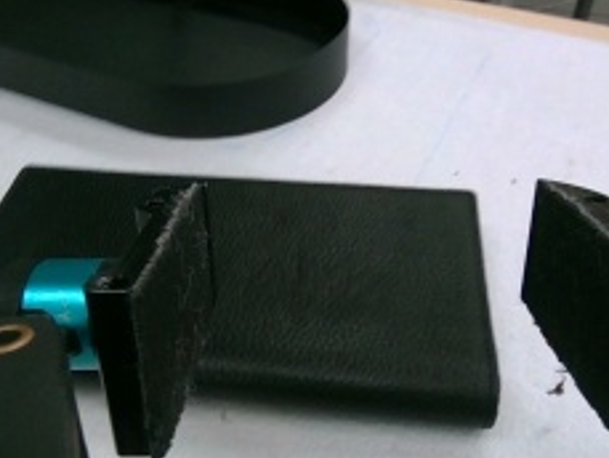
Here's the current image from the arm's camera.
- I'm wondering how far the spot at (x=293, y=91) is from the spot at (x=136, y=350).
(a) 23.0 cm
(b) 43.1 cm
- (a) 23.0 cm
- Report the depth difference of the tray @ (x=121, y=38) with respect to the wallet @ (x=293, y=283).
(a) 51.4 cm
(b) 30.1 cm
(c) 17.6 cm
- (c) 17.6 cm
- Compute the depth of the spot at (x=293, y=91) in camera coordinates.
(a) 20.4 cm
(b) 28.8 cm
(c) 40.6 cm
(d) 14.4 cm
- (b) 28.8 cm
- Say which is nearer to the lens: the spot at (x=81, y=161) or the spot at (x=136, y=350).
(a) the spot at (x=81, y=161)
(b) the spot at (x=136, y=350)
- (b) the spot at (x=136, y=350)
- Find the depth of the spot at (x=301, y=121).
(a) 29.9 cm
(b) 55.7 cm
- (a) 29.9 cm
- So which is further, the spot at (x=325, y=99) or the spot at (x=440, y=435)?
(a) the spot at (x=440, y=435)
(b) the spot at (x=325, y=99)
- (b) the spot at (x=325, y=99)
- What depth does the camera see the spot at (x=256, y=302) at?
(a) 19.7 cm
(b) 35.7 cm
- (a) 19.7 cm
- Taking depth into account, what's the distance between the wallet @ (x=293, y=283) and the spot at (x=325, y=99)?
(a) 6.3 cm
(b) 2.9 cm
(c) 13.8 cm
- (c) 13.8 cm
